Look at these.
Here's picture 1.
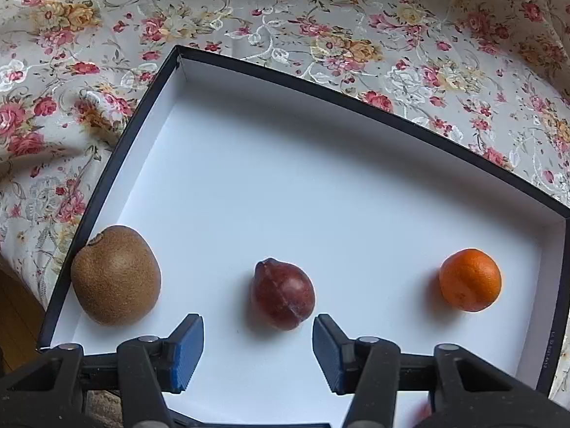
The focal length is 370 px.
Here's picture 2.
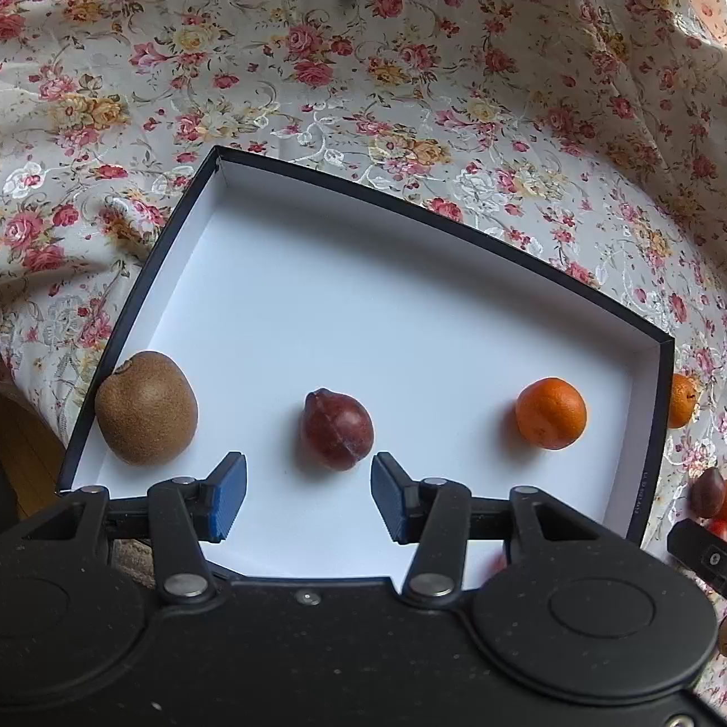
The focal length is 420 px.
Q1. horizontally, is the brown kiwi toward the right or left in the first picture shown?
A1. left

